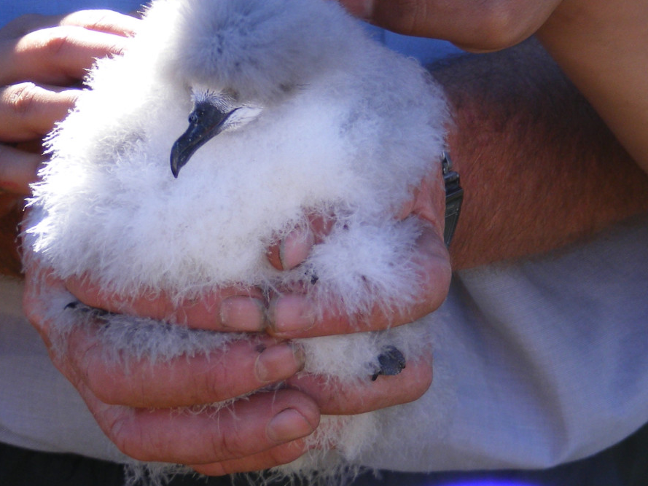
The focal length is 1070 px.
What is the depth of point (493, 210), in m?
0.491
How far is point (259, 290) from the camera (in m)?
0.388
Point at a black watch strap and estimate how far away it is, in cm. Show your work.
Pixel: (451, 198)
Edge pixels: (447, 153), (450, 243)
Size in pixels = sqrt((450 - 447)^2 + (243 - 153)^2) = 90 px
Real size: about 3.7 cm
Depth = focal length * real size / size in pixels = 1070 * 3.7 / 90 = 44.0 cm
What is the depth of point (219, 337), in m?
0.388
